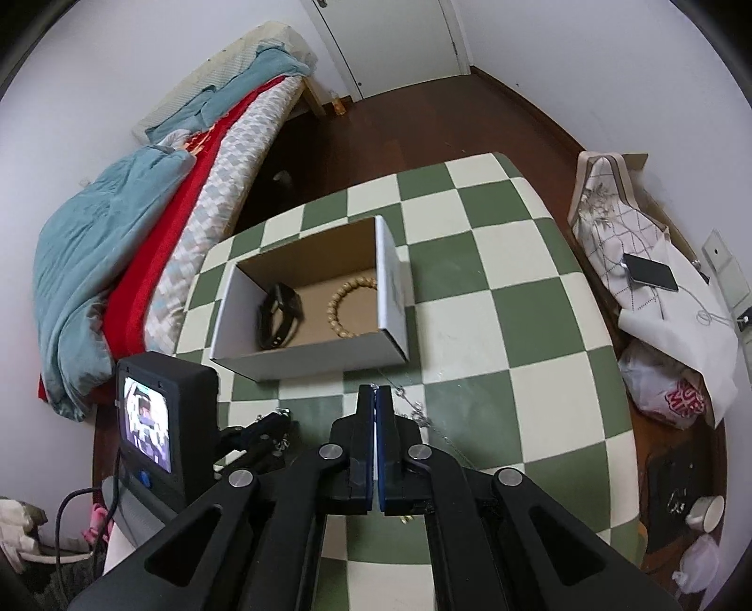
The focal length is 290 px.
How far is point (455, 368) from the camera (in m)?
0.243
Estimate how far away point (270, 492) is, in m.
0.061
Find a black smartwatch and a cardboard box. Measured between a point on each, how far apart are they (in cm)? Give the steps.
Black smartwatch: pixel (280, 298), depth ≈ 30.5 cm
Cardboard box: pixel (314, 263), depth ≈ 31.4 cm
Gap across the image ≈ 5.2 cm
Depth gap = 31.4 − 30.5 = 0.9 cm
Total distance = √(gap across the image² + depth gap²) = √(5.2² + 0.9²) = 5.3 cm
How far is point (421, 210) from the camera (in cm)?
34.2
